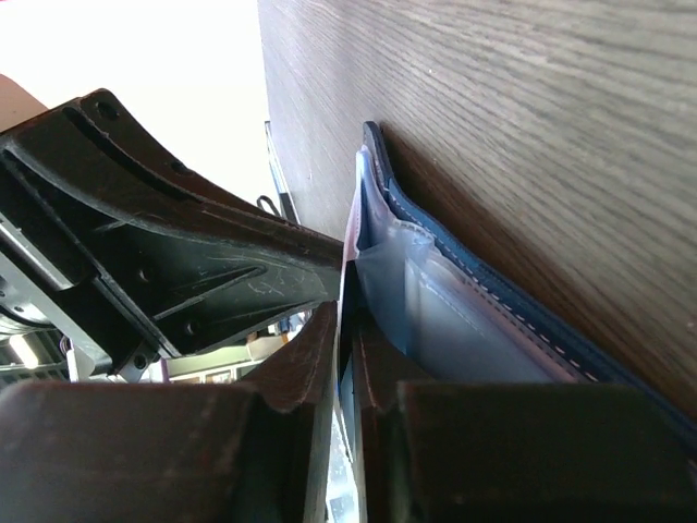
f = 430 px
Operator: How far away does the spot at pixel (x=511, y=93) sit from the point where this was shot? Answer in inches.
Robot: About 3.2 inches from the camera.
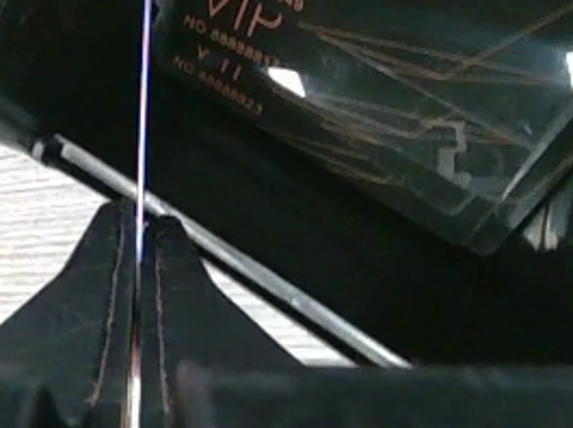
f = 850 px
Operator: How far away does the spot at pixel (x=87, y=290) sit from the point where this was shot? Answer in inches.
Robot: About 3.9 inches from the camera.
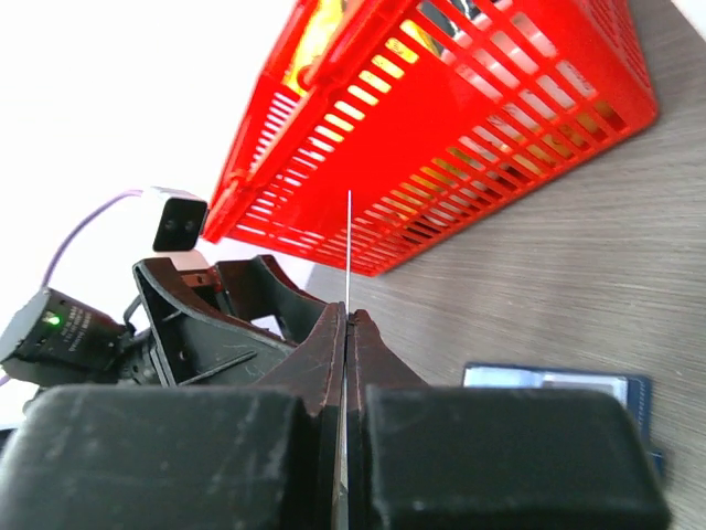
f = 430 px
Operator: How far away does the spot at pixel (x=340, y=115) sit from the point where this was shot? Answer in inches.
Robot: About 12.8 inches from the camera.
